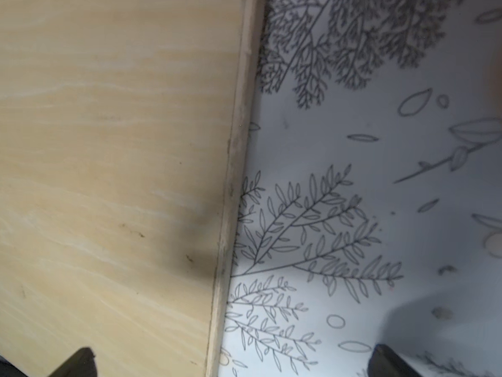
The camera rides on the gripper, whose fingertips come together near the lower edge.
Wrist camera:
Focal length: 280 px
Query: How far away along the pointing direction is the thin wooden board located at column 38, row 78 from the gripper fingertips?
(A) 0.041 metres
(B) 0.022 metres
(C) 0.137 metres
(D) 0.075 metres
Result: (D) 0.075 metres
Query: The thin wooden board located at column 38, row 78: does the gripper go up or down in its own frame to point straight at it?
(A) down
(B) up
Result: (B) up
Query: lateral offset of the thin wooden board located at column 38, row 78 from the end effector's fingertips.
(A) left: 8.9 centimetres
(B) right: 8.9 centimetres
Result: (A) left: 8.9 centimetres
